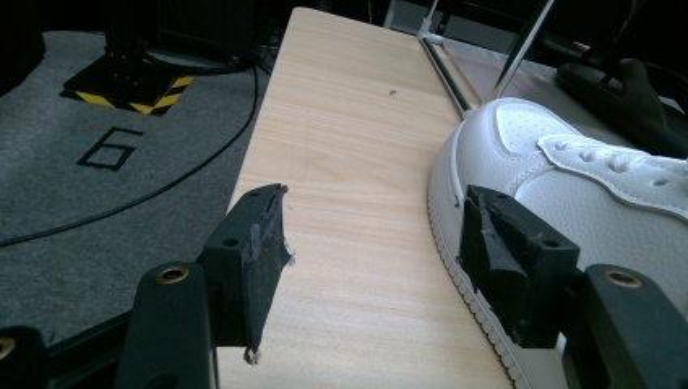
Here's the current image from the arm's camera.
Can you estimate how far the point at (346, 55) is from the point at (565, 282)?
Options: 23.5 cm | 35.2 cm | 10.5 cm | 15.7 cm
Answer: 35.2 cm
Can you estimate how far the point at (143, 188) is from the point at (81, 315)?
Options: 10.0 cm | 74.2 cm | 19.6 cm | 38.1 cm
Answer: 38.1 cm
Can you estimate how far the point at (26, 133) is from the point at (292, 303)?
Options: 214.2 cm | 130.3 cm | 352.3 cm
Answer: 130.3 cm
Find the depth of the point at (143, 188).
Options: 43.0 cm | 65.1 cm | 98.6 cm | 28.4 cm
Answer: 98.6 cm
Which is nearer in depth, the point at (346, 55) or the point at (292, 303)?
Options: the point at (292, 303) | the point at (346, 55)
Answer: the point at (292, 303)
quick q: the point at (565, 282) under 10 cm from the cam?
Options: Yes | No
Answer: Yes
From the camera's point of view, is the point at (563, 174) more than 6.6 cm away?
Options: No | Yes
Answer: Yes
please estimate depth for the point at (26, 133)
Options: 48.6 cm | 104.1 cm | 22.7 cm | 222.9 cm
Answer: 104.1 cm
